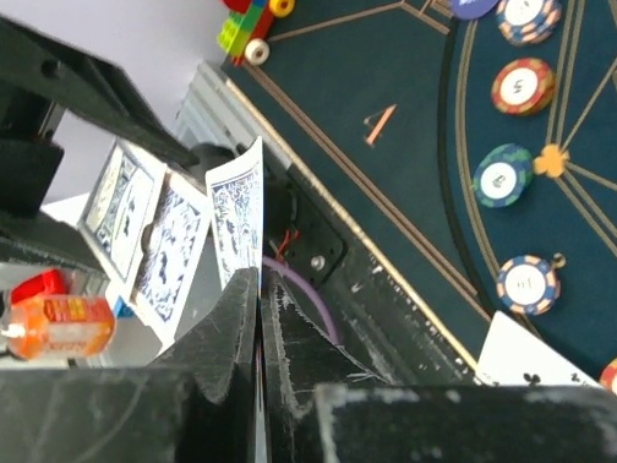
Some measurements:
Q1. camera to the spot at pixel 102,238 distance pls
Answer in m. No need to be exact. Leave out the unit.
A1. 0.27

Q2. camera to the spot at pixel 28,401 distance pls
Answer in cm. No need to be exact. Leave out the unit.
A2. 3

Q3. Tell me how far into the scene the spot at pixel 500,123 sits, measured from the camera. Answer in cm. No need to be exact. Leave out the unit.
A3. 43

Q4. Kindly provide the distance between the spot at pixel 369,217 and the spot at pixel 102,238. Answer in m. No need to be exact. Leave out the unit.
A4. 0.30

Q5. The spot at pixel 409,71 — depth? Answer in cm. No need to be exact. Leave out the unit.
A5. 49

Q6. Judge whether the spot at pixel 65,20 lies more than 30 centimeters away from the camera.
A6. yes

